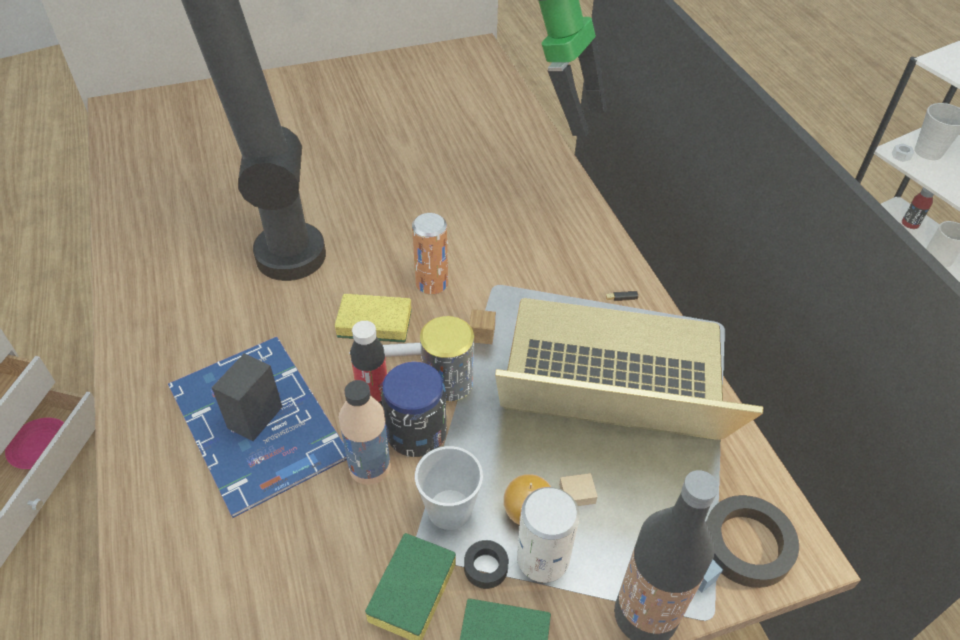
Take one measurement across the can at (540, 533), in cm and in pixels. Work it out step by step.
True span ~ 6.3 cm
Endpoints: (519, 530), (574, 539)
Span in the image = sqrt((574 - 519)**2 + (539 - 530)**2) = 56 px
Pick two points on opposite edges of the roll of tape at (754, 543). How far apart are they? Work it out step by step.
True span ~ 11.5 cm
Endpoints: (745, 495), (763, 586)
Span in the image = sqrt((763 - 745)**2 + (586 - 495)**2) = 93 px
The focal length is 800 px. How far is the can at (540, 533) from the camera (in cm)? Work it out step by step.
Distance from the camera = focal length * true span / span in the image = 800 * 6.3 / 56 = 90.0 cm
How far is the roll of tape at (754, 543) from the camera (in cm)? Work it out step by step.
Distance from the camera = focal length * true span / span in the image = 800 * 11.5 / 93 = 98.9 cm
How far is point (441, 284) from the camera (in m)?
1.287
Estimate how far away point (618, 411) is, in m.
1.048
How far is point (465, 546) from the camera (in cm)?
101.1
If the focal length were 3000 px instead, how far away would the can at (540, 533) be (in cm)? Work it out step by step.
Distance from the camera = focal length * true span / span in the image = 3000 * 6.3 / 56 = 337.5 cm
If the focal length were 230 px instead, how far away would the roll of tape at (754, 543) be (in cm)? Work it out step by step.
Distance from the camera = focal length * true span / span in the image = 230 * 11.5 / 93 = 28.4 cm
